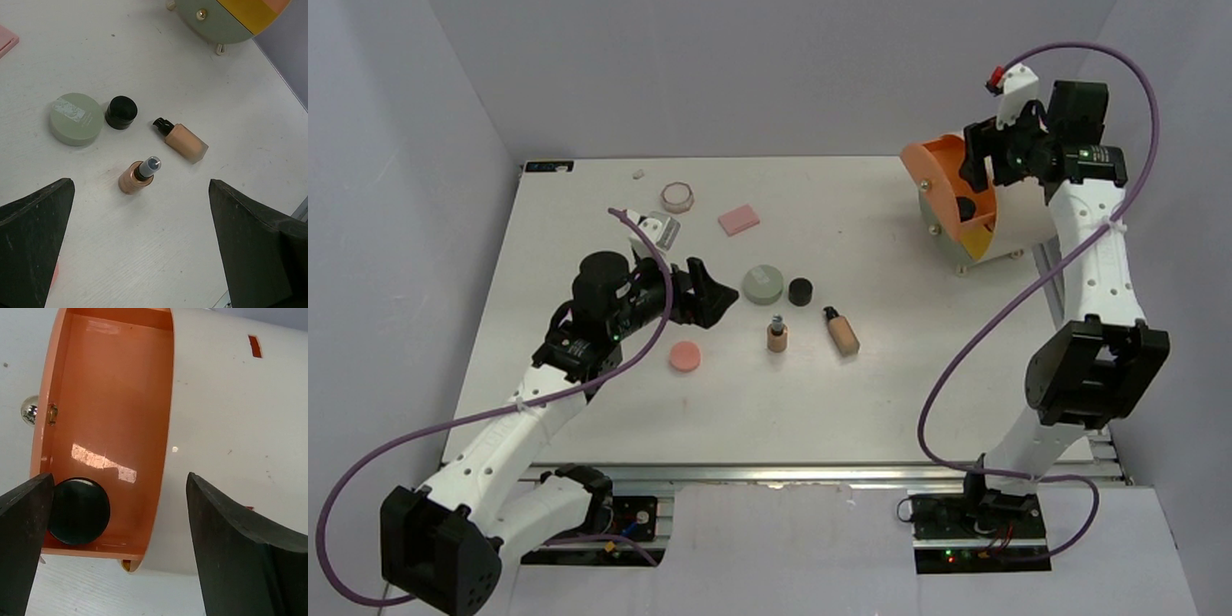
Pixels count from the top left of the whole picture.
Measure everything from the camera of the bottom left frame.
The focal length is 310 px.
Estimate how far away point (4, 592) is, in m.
0.095
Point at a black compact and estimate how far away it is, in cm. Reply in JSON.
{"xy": [83, 510], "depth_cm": 19.7}
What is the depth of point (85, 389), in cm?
21.9
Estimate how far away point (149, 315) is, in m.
0.230
